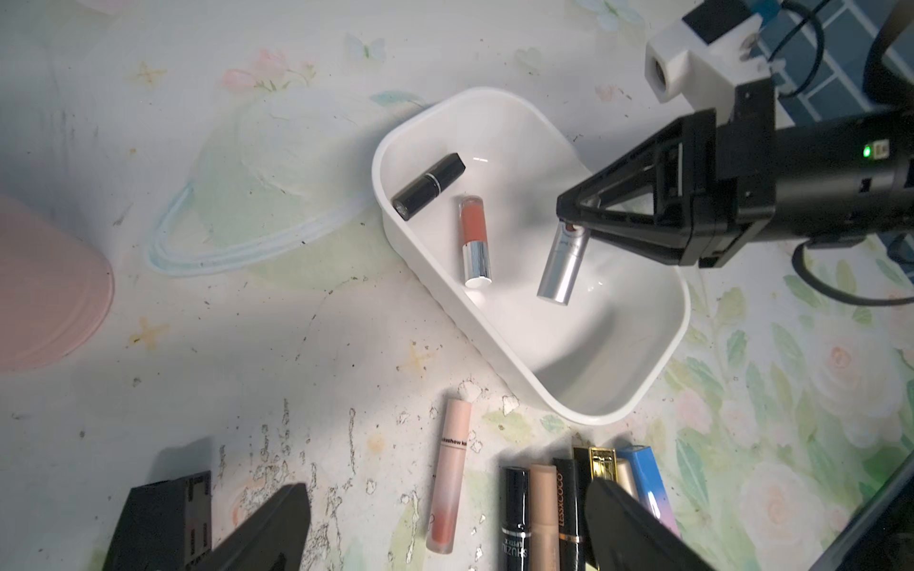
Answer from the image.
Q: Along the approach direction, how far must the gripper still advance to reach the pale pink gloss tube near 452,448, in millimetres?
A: Still 100 millimetres.
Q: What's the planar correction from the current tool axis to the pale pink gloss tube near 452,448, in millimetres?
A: It's 4 millimetres right and 102 millimetres down.
